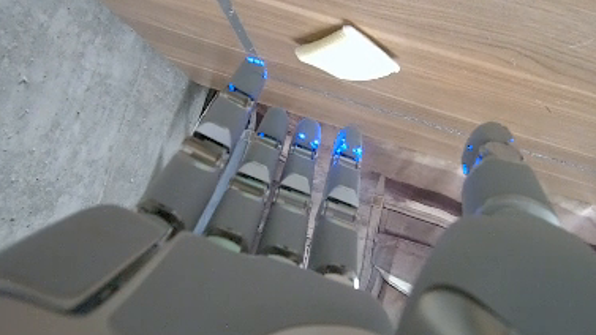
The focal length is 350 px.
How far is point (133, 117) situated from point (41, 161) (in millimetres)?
216

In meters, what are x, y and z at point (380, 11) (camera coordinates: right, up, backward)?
(0.072, 0.125, -0.307)

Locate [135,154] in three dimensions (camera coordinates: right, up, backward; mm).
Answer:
(-339, 25, -756)

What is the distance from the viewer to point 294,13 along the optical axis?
1.180ft

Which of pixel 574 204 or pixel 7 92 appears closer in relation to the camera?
pixel 7 92

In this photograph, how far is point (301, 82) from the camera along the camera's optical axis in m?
0.592

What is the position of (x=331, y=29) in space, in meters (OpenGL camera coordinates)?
(0.035, 0.132, -0.368)

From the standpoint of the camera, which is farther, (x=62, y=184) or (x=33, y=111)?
(x=62, y=184)

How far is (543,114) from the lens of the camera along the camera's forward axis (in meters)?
0.404

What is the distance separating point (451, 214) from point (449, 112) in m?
0.374

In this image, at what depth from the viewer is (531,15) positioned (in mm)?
247

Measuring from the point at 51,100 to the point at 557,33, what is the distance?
0.587 meters

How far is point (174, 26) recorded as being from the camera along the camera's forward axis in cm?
51.9

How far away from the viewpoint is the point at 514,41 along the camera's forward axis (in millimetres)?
286

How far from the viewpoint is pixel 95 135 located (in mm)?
615

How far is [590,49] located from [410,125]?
373mm

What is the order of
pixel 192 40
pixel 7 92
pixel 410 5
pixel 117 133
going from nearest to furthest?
pixel 410 5 < pixel 7 92 < pixel 192 40 < pixel 117 133

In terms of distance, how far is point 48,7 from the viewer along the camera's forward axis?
17.95 inches

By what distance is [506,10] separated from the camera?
9.88 inches

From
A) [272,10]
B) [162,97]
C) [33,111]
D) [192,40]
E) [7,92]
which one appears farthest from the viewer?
[162,97]

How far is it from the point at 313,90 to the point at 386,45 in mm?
258

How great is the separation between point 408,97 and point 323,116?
0.304 m

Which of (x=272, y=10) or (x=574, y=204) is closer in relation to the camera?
(x=272, y=10)
